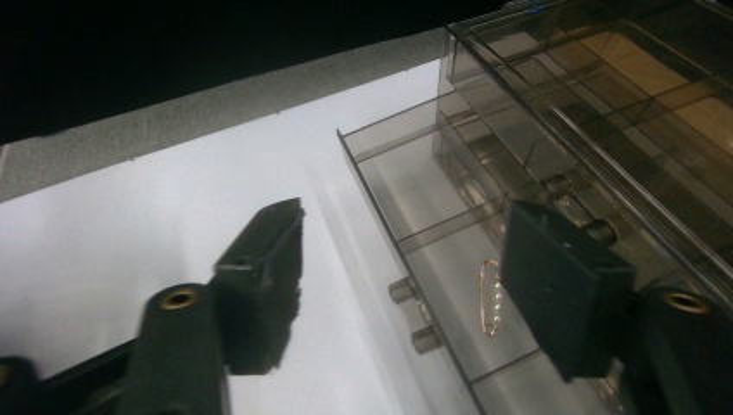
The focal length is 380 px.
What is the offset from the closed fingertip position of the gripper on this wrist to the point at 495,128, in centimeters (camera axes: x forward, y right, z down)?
(8.4, 5.9, -4.7)

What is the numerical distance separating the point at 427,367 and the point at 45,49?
1.300 metres

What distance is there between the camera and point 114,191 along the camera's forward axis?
293mm

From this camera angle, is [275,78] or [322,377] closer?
[322,377]

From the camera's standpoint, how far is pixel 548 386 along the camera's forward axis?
19.4 centimetres

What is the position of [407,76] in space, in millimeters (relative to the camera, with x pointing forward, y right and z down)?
(353, 39, -122)

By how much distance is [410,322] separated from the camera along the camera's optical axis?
0.219 meters

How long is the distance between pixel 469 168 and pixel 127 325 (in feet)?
0.767

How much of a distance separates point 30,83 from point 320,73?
83.6 centimetres

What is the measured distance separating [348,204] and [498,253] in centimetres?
10.6

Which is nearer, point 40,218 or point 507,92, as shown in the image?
point 507,92

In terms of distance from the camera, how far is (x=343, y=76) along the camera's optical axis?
4.194ft

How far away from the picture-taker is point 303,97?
1228mm

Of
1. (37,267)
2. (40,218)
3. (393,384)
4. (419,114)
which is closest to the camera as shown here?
(393,384)

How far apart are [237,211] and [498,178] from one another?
0.180 metres

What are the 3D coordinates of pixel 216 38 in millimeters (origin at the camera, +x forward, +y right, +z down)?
(1130, -450, -509)

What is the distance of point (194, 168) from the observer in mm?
300

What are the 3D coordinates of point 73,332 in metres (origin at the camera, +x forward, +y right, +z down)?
(0.231, -0.181, 0.078)

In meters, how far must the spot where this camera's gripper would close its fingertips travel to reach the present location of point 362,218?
0.150

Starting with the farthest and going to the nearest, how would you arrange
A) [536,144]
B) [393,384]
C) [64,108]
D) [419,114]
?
1. [64,108]
2. [419,114]
3. [393,384]
4. [536,144]

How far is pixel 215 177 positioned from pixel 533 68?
0.781 feet

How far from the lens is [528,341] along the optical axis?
0.681 feet

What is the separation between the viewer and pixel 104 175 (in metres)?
0.303

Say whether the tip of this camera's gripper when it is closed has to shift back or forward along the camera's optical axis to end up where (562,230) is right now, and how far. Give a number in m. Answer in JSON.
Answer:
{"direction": "back", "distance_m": 0.033}

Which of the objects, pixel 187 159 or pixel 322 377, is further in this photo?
pixel 187 159

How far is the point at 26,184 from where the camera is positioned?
110.8 centimetres

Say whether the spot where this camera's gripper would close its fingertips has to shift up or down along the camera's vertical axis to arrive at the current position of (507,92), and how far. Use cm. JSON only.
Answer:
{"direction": "up", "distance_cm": 6.1}
